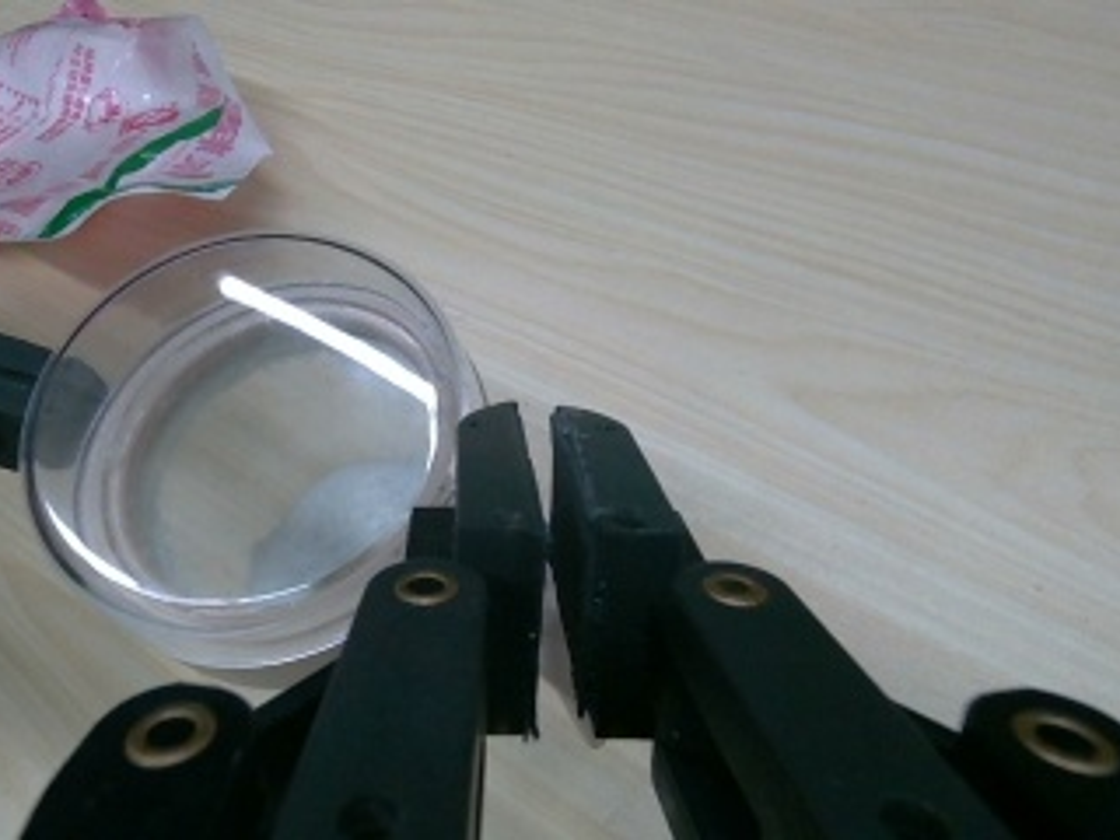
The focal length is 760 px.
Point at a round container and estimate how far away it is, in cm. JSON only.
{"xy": [257, 390], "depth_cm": 14.8}
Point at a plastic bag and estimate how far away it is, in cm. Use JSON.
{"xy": [89, 113], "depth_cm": 29.0}
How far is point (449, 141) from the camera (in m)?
0.315
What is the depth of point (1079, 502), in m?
0.203
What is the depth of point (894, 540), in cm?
20.5
